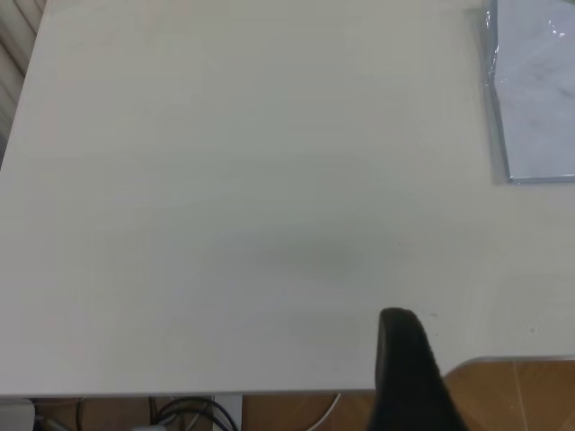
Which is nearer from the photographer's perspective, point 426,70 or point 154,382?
point 154,382

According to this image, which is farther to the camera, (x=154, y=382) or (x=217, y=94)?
(x=217, y=94)

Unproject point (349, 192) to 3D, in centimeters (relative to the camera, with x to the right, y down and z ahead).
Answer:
(5.3, -2.8, 52.8)

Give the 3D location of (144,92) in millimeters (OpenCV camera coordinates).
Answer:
(-159, -138, 591)

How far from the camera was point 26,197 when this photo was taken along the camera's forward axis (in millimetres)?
540

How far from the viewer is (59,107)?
1.926ft

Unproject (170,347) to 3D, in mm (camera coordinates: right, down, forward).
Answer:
(-105, 107, 469)

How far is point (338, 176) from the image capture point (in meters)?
0.537

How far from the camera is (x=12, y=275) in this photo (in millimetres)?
505

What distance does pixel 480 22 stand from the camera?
2.009 ft

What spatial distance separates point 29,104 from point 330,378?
42.4 cm

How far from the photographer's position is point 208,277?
49.5 cm

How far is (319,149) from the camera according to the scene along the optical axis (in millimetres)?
551

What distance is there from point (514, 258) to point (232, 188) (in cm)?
26.8

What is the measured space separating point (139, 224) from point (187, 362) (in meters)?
0.141

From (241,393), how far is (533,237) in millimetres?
293

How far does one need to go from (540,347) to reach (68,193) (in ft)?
1.476

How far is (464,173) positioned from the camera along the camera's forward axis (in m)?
0.532

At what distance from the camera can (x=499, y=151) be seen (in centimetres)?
54.1

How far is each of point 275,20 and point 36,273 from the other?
0.370m
